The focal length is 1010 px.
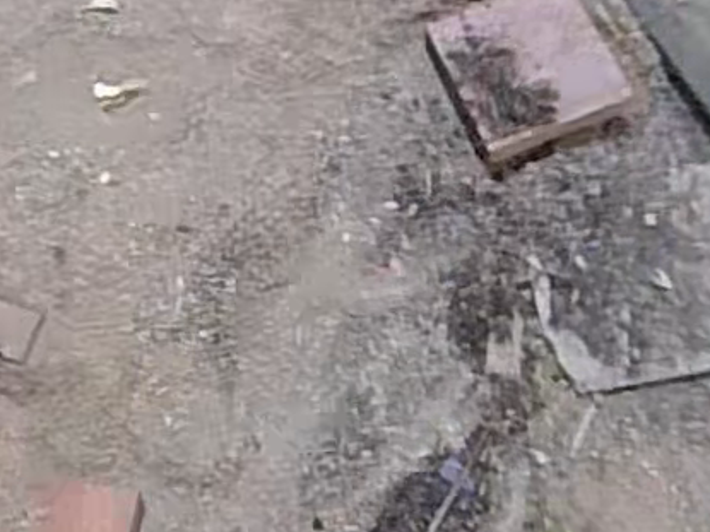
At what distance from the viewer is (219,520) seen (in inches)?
17.01

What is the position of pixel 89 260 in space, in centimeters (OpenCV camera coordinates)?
(-12.7, -0.2, 47.8)

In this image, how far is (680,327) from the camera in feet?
1.604

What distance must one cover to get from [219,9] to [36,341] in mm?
209

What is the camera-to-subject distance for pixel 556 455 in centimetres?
45.8

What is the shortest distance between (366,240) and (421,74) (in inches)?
3.84

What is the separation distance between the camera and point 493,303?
1.588ft

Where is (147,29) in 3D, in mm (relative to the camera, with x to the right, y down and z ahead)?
(-110, -124, 542)

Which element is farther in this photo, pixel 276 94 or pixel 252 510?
pixel 276 94

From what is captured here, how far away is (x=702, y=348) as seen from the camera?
486 millimetres

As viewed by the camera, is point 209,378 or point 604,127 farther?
point 604,127

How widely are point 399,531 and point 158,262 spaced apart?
17.1 centimetres

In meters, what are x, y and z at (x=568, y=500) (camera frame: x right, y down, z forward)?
(0.095, 0.105, 0.450)

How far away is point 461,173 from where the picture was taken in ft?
1.693

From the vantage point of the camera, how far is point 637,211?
51.1 cm

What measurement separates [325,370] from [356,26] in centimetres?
19.3

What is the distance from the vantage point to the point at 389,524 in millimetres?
438

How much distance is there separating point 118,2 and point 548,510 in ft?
1.124

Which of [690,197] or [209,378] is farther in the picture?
[690,197]

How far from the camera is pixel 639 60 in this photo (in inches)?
21.37

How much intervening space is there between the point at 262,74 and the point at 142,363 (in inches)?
6.72
